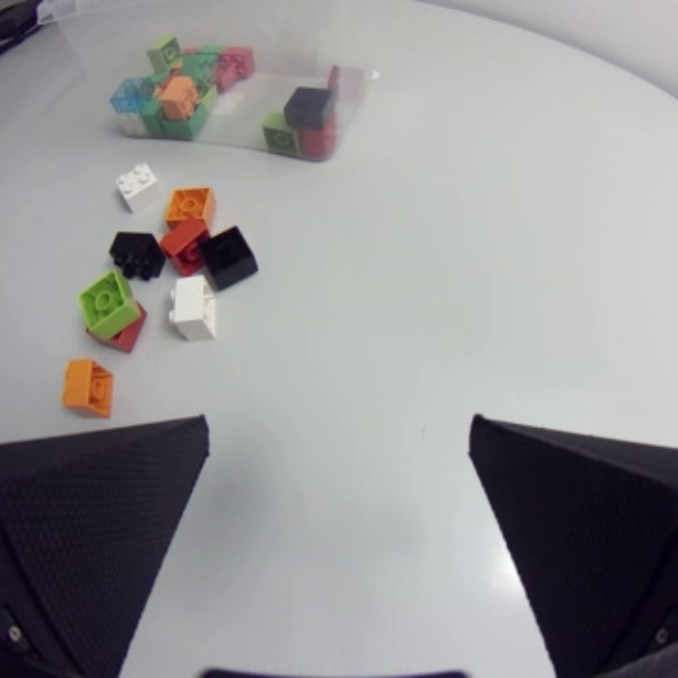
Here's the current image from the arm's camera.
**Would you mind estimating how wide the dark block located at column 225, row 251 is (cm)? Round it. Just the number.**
3

